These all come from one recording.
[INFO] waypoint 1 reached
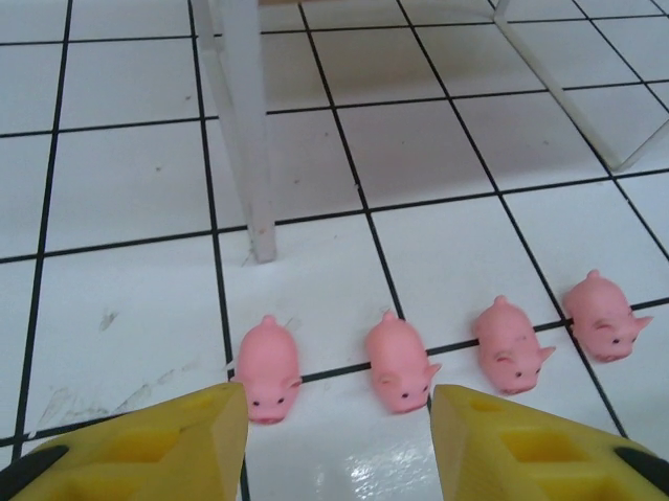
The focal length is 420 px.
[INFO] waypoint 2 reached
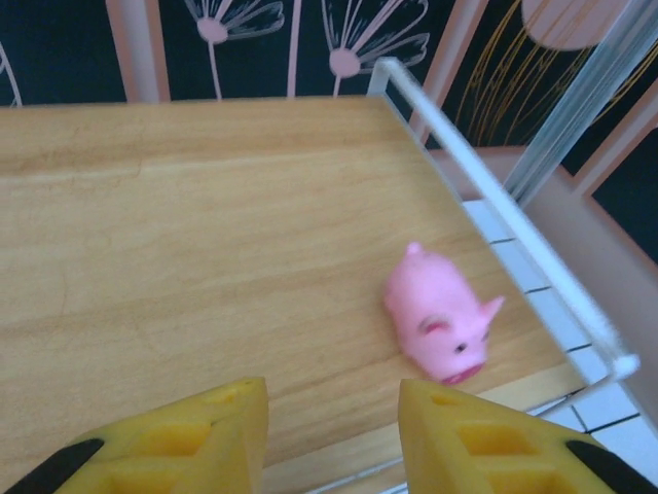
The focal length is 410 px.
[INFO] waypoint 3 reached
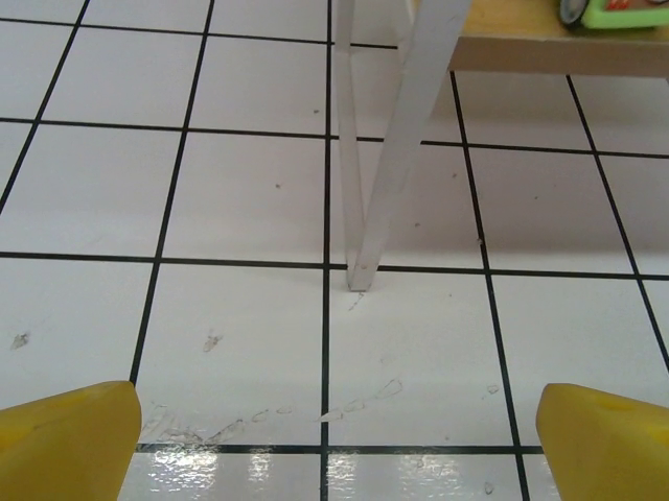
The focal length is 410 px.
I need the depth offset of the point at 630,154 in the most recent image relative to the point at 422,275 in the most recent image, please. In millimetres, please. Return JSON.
{"answer_mm": 57}
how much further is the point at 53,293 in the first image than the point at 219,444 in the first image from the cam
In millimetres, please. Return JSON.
{"answer_mm": 155}
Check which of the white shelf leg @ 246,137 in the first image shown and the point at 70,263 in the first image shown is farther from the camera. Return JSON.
{"answer": "point at 70,263 in the first image shown"}
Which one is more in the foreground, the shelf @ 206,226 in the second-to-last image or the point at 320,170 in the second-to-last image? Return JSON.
{"answer": "shelf @ 206,226 in the second-to-last image"}
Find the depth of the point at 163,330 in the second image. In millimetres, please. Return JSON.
{"answer_mm": 140}
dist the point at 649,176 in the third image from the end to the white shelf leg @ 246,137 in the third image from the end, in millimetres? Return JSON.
{"answer_mm": 324}
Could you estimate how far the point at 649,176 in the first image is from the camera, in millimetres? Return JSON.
{"answer_mm": 324}
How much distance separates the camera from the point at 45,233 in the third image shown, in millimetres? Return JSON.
{"answer_mm": 244}
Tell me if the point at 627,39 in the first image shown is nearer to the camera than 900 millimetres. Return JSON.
{"answer": true}
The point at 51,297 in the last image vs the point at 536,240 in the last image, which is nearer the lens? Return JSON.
{"answer": "point at 51,297 in the last image"}
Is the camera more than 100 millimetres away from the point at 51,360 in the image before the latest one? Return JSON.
{"answer": true}
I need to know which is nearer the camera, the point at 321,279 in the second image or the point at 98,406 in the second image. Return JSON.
{"answer": "point at 98,406 in the second image"}
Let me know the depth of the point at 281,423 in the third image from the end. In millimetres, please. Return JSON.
{"answer_mm": 207}
